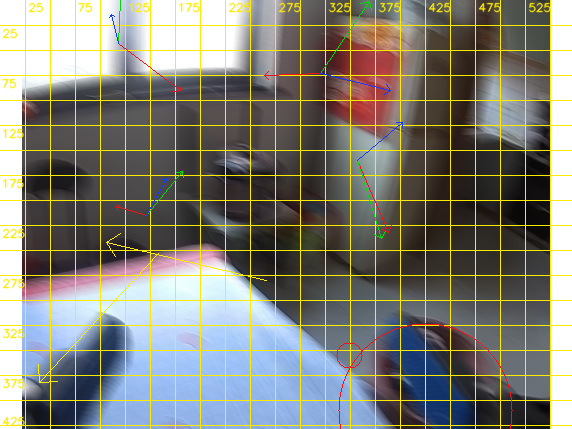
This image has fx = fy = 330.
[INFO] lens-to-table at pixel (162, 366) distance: 43.9cm
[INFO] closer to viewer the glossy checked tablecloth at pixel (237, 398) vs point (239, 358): the glossy checked tablecloth at pixel (237, 398)
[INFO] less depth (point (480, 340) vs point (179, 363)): point (179, 363)
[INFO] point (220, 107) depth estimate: 149.5cm
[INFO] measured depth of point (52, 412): 5.5cm
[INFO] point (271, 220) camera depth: 145.8cm
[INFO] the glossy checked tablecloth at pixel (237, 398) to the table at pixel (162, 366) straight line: 12.6cm
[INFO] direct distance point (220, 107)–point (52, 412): 156.5cm
